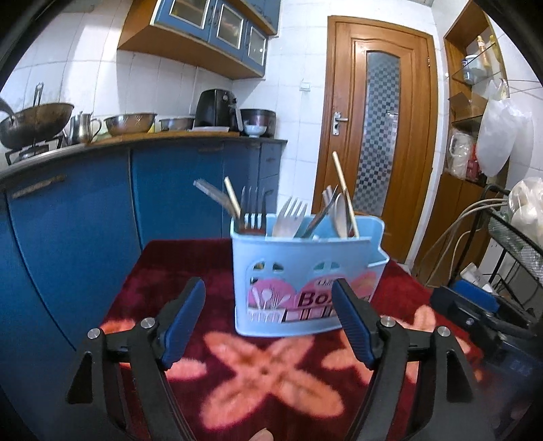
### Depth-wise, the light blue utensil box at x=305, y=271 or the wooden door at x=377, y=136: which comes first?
the light blue utensil box

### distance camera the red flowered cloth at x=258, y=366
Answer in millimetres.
194 mm

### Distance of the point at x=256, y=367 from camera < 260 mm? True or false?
true

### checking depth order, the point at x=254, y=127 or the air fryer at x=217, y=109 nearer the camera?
the air fryer at x=217, y=109

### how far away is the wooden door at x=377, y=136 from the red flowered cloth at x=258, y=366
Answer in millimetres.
1553 mm

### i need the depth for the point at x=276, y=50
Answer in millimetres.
1254 mm

